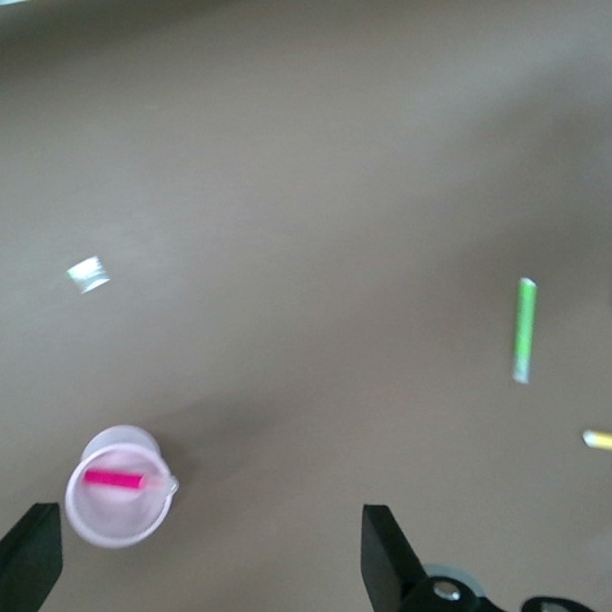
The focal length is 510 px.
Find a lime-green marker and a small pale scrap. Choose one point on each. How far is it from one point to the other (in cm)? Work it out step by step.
Lime-green marker: at (527, 295), depth ≈ 65.2 cm
Small pale scrap: at (88, 275), depth ≈ 53.6 cm
Difference in the image plane ≈ 52.7 cm
Depth difference = 65.2 - 53.6 = 11.6 cm
Total distance = sqrt(difference in the image plane^2 + depth difference^2) = sqrt(52.7^2 + 11.6^2) = 54.0 cm
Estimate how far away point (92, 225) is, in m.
0.536
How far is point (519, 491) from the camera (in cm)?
66.1
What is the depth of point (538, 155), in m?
0.668
